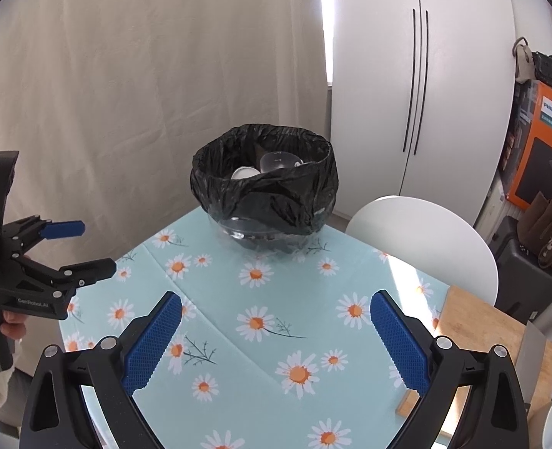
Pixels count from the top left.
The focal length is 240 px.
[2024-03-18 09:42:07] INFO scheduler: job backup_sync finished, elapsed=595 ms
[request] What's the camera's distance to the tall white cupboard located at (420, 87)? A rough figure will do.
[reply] about 85 cm
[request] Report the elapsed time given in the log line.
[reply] 595 ms
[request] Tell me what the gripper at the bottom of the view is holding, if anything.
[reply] The gripper is not holding anything; its jaws are apart and empty.
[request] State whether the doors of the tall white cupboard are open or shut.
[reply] Shut
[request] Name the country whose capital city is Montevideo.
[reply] Uruguay
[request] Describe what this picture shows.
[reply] A gripper with blue pads reaches over a table with a light blue daisy-patterned cloth, which holds a bin lined with a black bag and a wooden board, with a white chair and a tall white cupboard behind.
